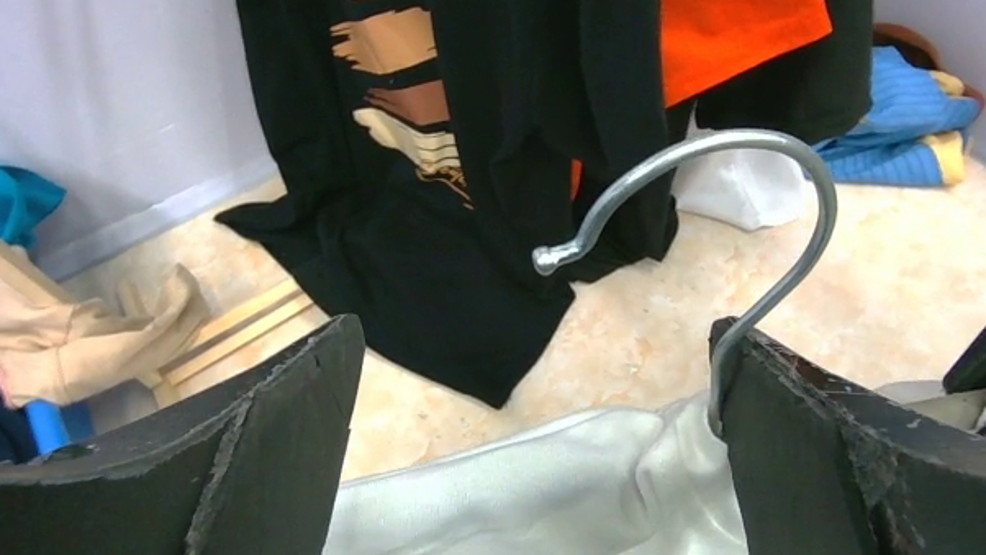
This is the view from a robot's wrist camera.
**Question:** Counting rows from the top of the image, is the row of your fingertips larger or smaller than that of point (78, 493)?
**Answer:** smaller

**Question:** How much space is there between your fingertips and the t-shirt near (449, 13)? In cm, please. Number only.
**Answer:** 29.7

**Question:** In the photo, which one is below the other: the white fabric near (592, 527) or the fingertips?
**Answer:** the white fabric near (592, 527)

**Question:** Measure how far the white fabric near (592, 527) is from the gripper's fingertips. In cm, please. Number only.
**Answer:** 35.6

